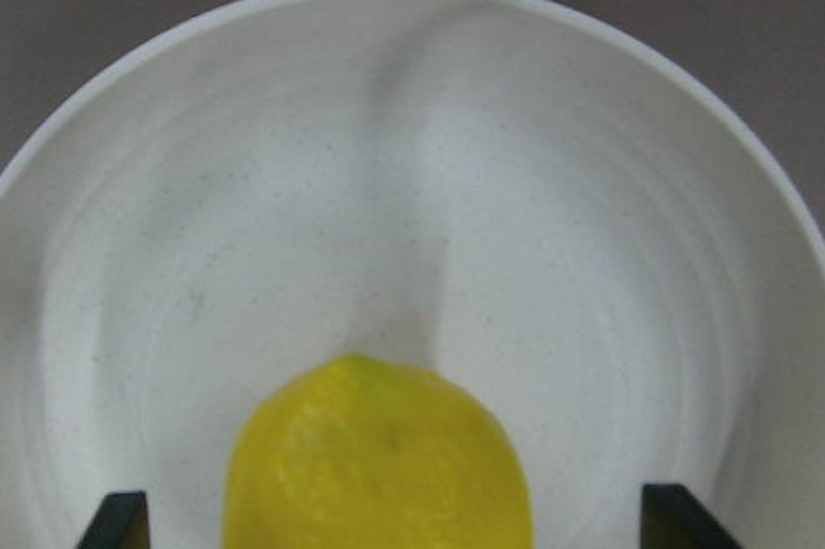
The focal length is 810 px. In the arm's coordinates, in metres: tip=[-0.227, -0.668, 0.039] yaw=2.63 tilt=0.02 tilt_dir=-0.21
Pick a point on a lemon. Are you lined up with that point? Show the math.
Lemon: pixel (379, 511)
Spot straight below the gripper: (389, 506)
Error right in the image ≈ -0.003 m
Error up in the image ≈ 0.011 m
Image right, in the arm's axes = (cos(yaw), sin(yaw)) = (cos(2.63), sin(2.63)) = (-0.872, 0.490)
Image up, in the arm's axes = (-sin(yaw), cos(yaw)) = (-0.490, -0.872)
Move = error right · image right + error up · image up = -0.003 · (-0.872, 0.490) + 0.011 · (-0.490, -0.872) = (-0.003, -0.011) m
Goal = tip + move = (-0.227, -0.668) + (-0.003, -0.011) = (-0.230, -0.679) m
Distance to move = √((-0.003)² + (-0.011)²) = 0.011 m
Lined up (within 0.02 m)? 0.011 < 0.02, so yes
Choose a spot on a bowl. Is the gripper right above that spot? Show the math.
Bowl: pixel (455, 179)
Spot straight below the gripper: (389, 506)
Error right in the image ≈ 0.018 m
Error up in the image ≈ 0.063 m
Image right, in the arm's axes = (cos(yaw), sin(yaw)) = (cos(2.63), sin(2.63)) = (-0.872, 0.490)
Image up, in the arm's axes = (-sin(yaw), cos(yaw)) = (-0.490, -0.872)
Move = error right · image right + error up · image up = 0.018 · (-0.872, 0.490) + 0.063 · (-0.490, -0.872) = (-0.047, -0.046) m
Goal = tip + move = (-0.227, -0.668) + (-0.047, -0.046) = (-0.274, -0.714) m
Distance to move = √((-0.047)² + (-0.046)²) = 0.066 m
Lined up (within 0.02 m)? 0.066 ≥ 0.02, so no
